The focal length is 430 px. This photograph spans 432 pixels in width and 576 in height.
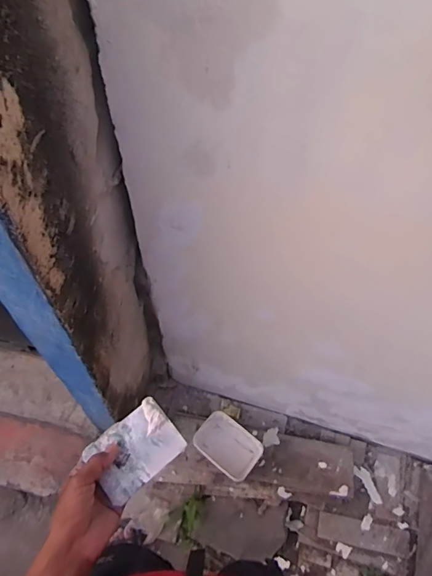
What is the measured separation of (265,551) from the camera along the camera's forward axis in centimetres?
131.5

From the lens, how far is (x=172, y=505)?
1.372m

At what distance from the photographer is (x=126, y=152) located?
659 millimetres

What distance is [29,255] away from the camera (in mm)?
519

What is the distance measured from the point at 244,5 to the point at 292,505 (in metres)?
1.402

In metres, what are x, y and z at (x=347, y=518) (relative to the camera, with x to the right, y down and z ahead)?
(0.421, 0.739, 1.366)

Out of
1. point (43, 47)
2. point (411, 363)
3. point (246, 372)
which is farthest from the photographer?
point (246, 372)

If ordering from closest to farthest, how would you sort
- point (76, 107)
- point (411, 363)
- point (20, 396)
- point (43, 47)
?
1. point (43, 47)
2. point (76, 107)
3. point (411, 363)
4. point (20, 396)

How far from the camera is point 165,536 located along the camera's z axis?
1.359 m

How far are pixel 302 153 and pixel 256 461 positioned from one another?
1.028 m

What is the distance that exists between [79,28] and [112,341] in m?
0.601

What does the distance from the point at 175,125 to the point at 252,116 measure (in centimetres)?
10.9

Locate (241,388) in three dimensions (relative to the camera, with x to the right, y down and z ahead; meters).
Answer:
(0.083, 0.324, 1.381)

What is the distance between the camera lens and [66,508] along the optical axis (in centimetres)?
44.5

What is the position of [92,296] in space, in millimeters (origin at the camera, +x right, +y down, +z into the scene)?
(-220, 15, 760)

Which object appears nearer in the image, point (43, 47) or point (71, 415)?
point (43, 47)

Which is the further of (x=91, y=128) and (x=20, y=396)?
(x=20, y=396)

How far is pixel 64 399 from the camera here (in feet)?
4.702

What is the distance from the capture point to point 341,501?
1.369 metres

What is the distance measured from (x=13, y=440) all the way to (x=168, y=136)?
127.0 centimetres

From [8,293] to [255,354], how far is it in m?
0.731

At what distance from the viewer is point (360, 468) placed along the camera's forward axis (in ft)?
4.660

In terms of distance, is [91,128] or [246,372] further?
[246,372]
